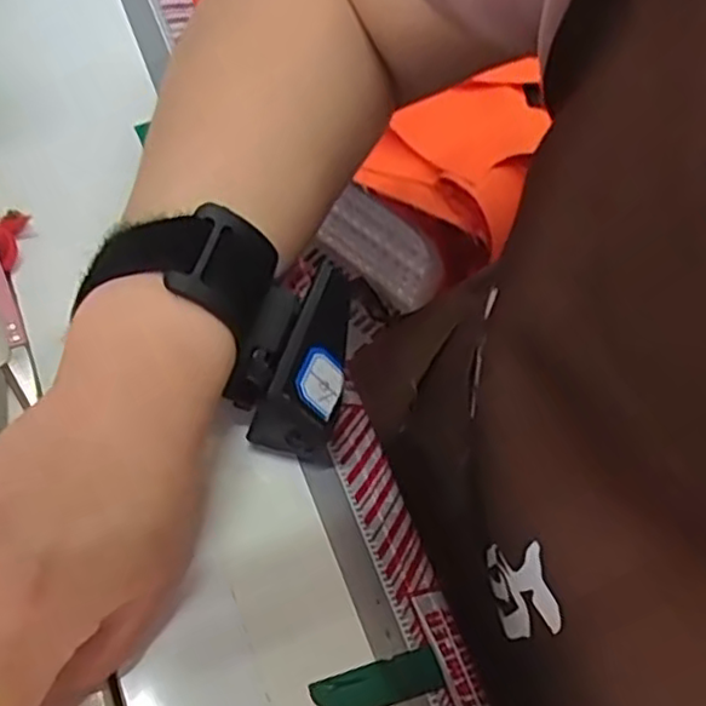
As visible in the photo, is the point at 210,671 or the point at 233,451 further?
the point at 233,451

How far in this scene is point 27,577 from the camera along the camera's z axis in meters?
0.189

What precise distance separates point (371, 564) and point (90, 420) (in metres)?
0.116

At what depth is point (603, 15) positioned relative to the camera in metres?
0.240

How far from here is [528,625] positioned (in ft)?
0.815

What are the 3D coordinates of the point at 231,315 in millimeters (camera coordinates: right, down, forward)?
(-41, -11, 251)

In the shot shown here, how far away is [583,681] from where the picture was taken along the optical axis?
22.6 cm

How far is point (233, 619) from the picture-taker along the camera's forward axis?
0.250 metres

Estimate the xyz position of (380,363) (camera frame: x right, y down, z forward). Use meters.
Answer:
(0.015, 0.009, 0.460)

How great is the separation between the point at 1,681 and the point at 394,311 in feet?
3.465

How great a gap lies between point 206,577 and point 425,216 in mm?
398

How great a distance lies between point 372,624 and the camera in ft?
0.846

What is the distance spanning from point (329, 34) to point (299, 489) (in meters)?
0.160

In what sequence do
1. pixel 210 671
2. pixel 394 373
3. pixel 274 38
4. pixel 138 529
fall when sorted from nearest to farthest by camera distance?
pixel 138 529 < pixel 210 671 < pixel 274 38 < pixel 394 373

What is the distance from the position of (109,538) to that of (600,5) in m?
0.201

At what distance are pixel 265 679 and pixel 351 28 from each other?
0.229 m

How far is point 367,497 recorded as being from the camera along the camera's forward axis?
292 millimetres

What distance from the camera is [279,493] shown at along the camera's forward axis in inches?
10.83

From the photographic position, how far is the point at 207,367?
240 millimetres

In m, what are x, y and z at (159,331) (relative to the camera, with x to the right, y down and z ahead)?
(-0.060, -0.006, 0.233)

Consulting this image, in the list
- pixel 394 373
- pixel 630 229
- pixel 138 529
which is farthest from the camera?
pixel 394 373

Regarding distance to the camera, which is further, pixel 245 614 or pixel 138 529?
pixel 245 614

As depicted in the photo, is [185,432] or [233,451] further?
[233,451]
